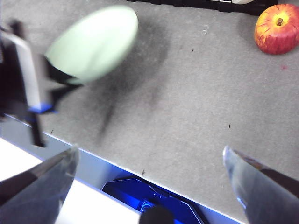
### lateral/vertical alignment correction for the plate at x=95, y=44
I need it in cm.
12.1 cm to the left, 4.2 cm up

### How far ahead of the fingertips, in the direction they point, is the plate at x=95, y=44? I need it in cm.
35.5 cm

